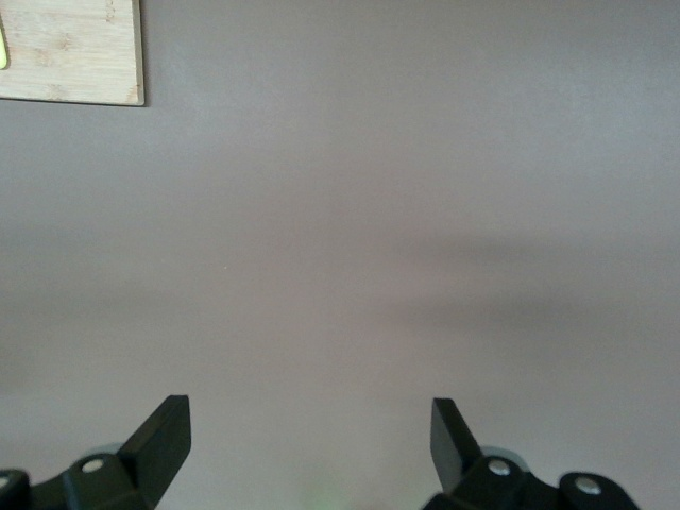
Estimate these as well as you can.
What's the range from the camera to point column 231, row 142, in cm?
52.6 centimetres or so.
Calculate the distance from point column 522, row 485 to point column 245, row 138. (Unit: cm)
Somewhere around 50.2 centimetres.
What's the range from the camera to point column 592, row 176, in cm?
About 53.2 centimetres.
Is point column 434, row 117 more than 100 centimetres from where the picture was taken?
No.
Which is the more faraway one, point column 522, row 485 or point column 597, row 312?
Point column 597, row 312 is farther.
